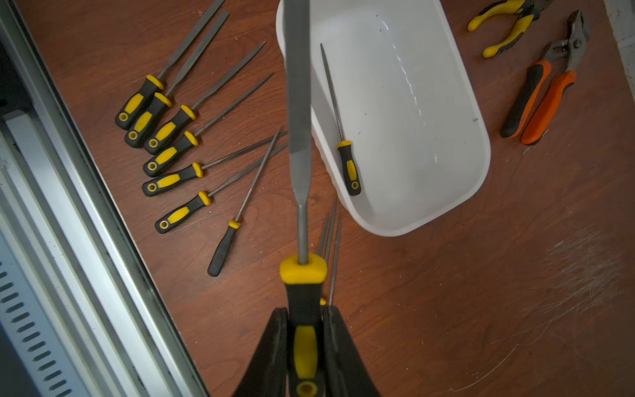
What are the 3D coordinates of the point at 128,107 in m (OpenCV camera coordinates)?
(-0.184, -0.084, 0.228)

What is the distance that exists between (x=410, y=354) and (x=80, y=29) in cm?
52.6

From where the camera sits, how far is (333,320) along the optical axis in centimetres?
7.9

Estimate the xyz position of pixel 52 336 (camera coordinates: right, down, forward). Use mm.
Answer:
(-267, 137, 232)

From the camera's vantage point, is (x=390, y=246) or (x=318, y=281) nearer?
(x=318, y=281)

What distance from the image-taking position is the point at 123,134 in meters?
0.239

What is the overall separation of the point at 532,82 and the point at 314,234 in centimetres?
34.4

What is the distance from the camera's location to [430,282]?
0.300 m

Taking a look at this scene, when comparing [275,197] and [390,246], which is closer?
[275,197]

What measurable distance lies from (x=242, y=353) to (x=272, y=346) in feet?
0.819

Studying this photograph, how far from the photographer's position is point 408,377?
0.992ft

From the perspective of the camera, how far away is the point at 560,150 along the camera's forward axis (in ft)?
1.062

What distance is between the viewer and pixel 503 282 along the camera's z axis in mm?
319

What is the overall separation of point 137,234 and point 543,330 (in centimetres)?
56.7

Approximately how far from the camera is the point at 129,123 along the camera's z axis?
23.2 cm

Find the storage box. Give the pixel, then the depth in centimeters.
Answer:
[412, 103], 28.1 centimeters

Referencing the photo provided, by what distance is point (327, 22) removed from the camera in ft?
0.852

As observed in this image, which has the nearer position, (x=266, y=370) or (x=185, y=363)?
(x=266, y=370)
